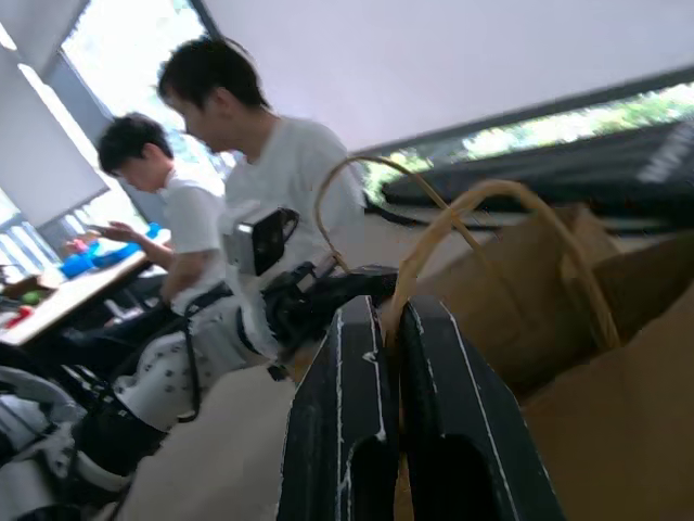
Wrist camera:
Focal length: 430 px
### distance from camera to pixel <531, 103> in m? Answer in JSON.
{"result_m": 0.836}

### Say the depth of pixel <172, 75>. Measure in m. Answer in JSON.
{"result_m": 0.885}

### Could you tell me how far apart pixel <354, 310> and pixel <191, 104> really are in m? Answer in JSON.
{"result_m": 0.937}

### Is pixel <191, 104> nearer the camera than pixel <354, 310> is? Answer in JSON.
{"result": false}

